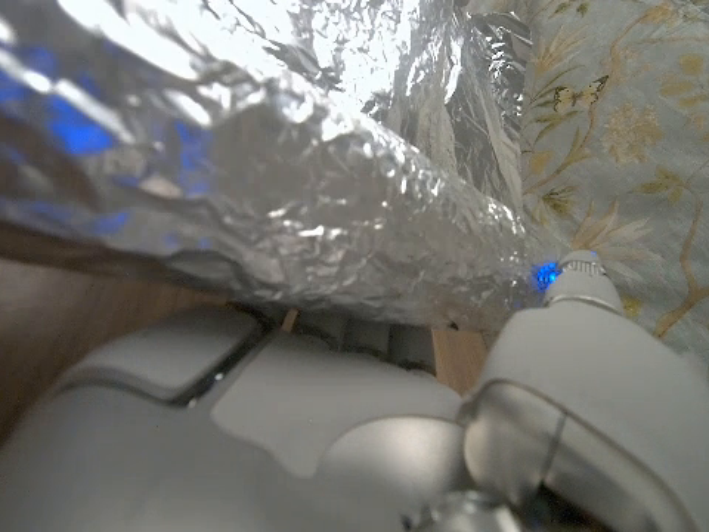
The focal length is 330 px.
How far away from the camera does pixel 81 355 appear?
160 mm

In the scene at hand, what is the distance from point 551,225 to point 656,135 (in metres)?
0.164

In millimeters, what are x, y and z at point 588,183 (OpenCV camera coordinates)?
(351, -113, 458)

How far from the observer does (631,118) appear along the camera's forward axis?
436 millimetres

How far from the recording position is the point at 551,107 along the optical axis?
0.550 meters

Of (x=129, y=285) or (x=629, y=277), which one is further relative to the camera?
(x=629, y=277)

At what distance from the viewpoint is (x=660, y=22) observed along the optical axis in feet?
1.476

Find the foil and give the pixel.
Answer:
(340, 176)

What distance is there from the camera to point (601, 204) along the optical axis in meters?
0.435

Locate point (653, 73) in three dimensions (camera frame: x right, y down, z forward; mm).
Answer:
(430, -256, 433)

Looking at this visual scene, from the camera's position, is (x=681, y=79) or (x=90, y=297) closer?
(x=90, y=297)

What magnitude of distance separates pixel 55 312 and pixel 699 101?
0.652m

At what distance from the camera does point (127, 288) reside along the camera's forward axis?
191mm

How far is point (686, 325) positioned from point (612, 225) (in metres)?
0.145

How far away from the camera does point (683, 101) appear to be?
1.292 ft

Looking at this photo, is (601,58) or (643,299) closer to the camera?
(643,299)

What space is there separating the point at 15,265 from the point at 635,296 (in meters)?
0.544

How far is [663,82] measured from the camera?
418 mm
